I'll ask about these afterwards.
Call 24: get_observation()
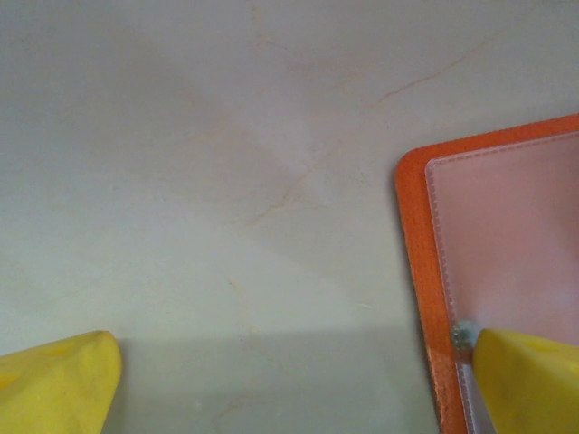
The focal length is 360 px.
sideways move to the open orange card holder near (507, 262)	6 cm to the right
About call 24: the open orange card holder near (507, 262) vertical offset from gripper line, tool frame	2 cm up
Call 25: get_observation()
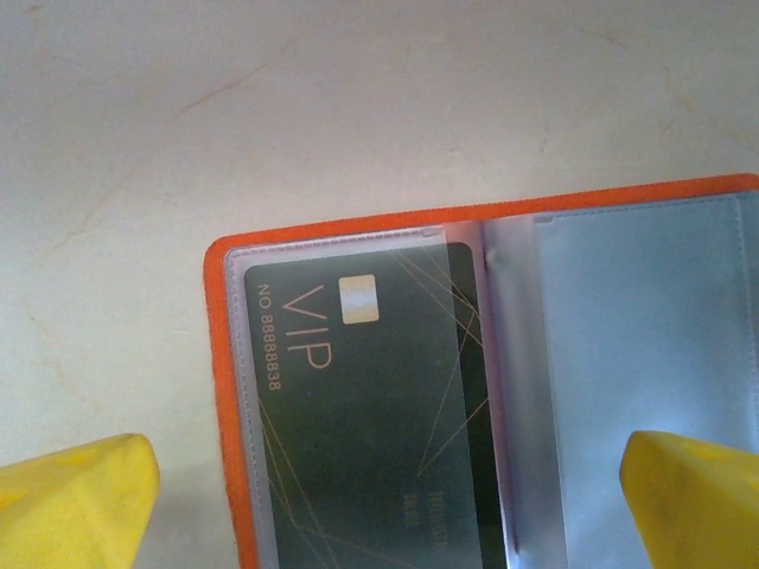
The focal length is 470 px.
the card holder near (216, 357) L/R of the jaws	left
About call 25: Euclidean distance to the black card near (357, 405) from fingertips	3 cm
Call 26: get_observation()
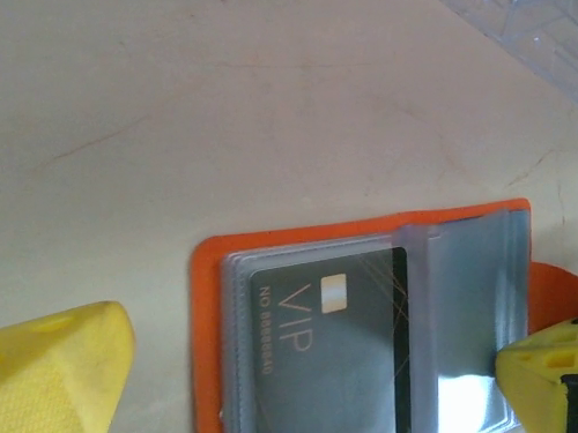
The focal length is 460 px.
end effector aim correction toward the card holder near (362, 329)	0 cm to the right, then 4 cm down
